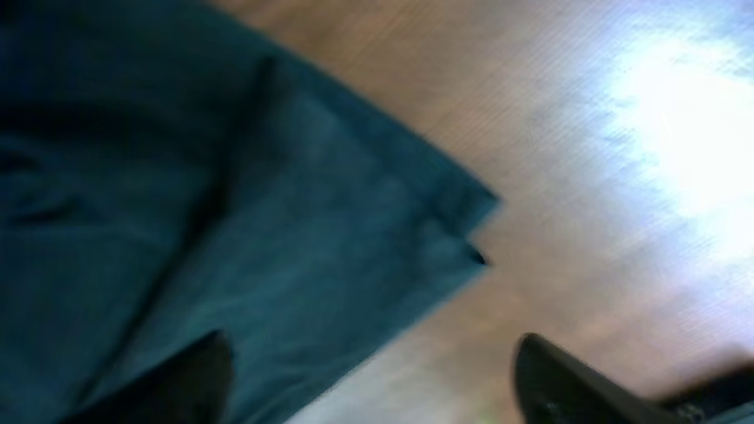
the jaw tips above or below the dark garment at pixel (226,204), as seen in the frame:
below
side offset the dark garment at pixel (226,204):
7 centimeters to the left
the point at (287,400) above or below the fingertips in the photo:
below
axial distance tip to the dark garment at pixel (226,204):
10 centimeters
